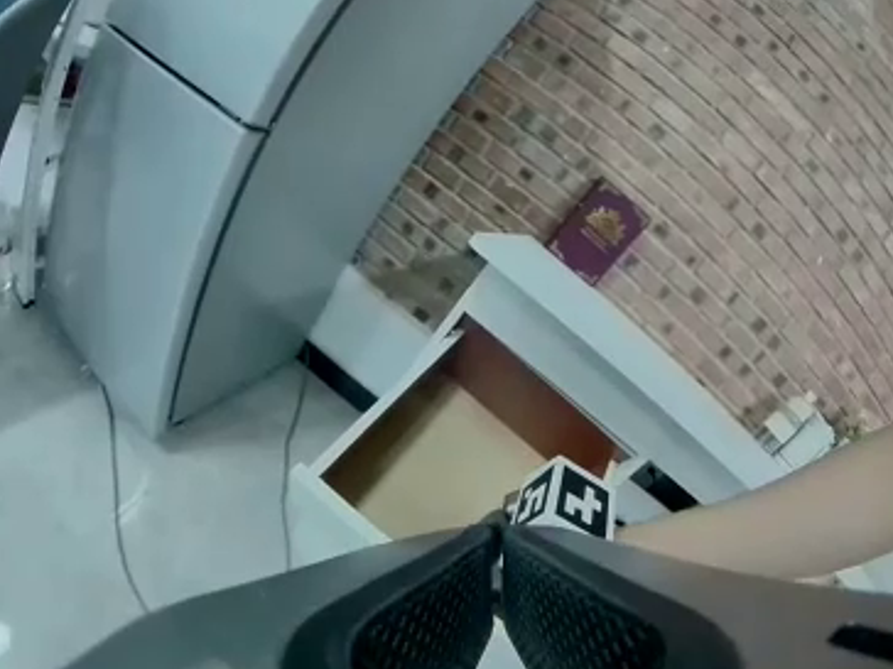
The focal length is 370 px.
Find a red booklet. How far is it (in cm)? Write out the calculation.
Pixel: (597, 229)
Endpoints: (572, 209), (622, 254)
Apparent size = √((622 − 572)² + (254 − 209)²) = 67 px
Actual size ≈ 15.8 cm
Depth = focal length × actual size ÷ apparent size = 370 × 15.8 ÷ 67 = 87.3 cm
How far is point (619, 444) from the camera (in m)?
0.467
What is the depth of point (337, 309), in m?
1.025
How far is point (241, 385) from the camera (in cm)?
85.4
